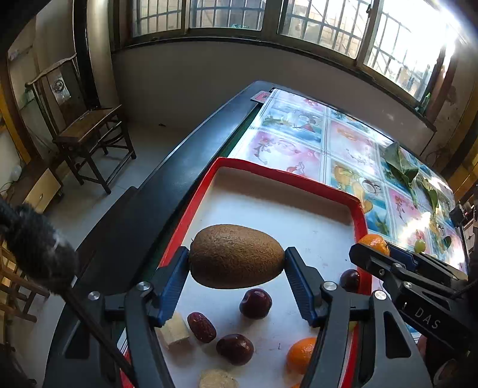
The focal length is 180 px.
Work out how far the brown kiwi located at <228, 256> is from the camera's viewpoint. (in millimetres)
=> 94 mm.
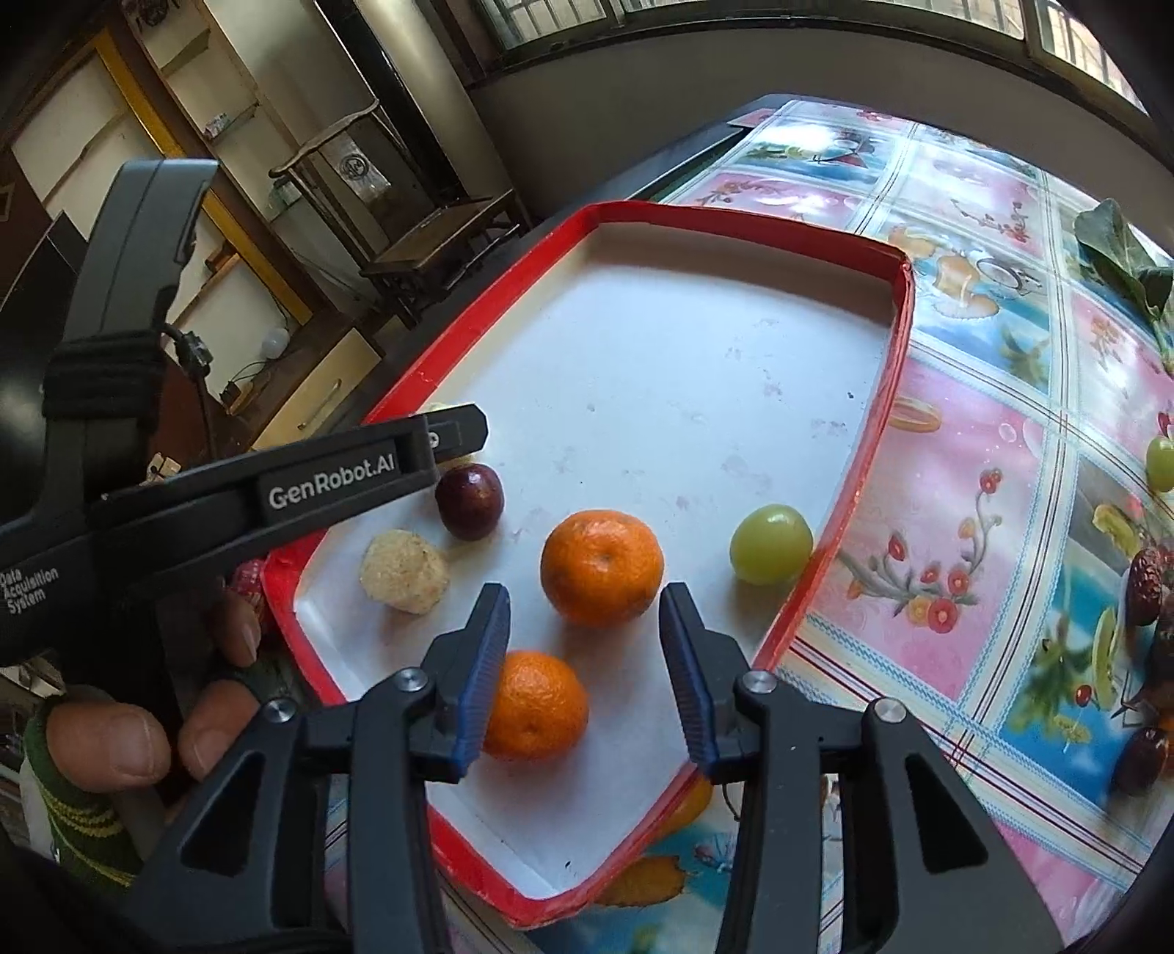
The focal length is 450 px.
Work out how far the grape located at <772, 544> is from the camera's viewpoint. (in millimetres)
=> 120 mm.
